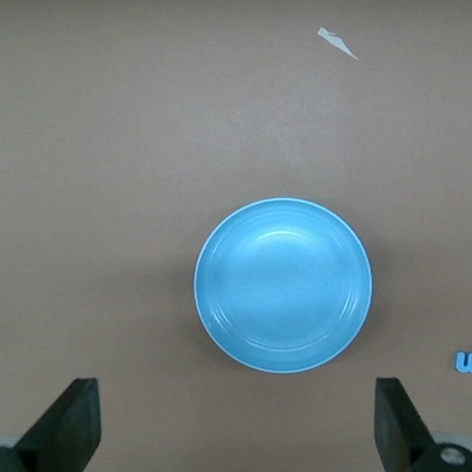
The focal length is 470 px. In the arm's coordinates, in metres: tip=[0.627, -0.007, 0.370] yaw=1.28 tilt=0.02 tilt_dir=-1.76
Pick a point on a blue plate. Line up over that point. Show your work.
Blue plate: at (281, 273)
Where the gripper would land: (265, 237)
Offset right in the picture: about 0.018 m
Offset up in the picture: about -0.043 m
Picture right, in the arm's axes = (cos(yaw), sin(yaw)) = (cos(1.28), sin(1.28)) = (0.287, 0.958)
Picture up, in the arm's axes = (-sin(yaw), cos(yaw)) = (-0.958, 0.287)
Move = offset right * picture right + offset up * picture up = 0.018 * (0.287, 0.958) + (-0.043) * (-0.958, 0.287) = (0.046, 0.005) m
Goal = tip + move = (0.627, -0.007) + (0.046, 0.005) = (0.673, -0.002) m
Distance to move = sqrt(0.046^2 + 0.005^2) = 0.046 m
Lined up already (within 0.02 m)? 0.046 >= 0.02, so no
